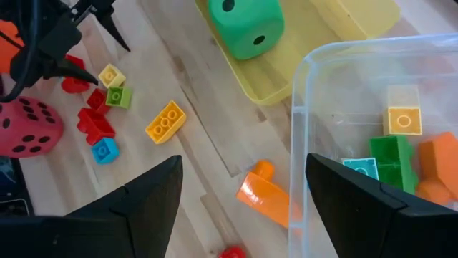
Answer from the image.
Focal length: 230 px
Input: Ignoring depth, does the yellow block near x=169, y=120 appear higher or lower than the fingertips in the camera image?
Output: higher
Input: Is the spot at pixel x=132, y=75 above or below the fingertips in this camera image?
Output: above
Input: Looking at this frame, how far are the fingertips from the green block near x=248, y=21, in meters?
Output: ~0.217 meters
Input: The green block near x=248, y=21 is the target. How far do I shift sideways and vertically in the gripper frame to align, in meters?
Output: right by 0.014 meters, up by 0.077 meters
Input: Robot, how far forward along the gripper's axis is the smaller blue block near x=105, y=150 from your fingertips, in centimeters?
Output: ~24.2 centimeters
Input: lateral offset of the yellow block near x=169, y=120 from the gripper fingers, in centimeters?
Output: left by 9.9 centimeters
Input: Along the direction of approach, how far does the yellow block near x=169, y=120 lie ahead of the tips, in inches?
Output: ~9.4 inches
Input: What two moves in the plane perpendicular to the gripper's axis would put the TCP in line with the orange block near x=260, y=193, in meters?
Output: right by 0.030 meters, down by 0.122 meters
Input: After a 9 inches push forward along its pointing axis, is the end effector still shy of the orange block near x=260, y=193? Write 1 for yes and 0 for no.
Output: 0
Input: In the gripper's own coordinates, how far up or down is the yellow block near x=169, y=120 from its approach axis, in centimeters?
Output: down by 5.8 centimeters
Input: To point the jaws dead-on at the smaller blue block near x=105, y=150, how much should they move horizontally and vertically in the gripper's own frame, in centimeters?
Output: left by 20.8 centimeters, down by 11.0 centimeters
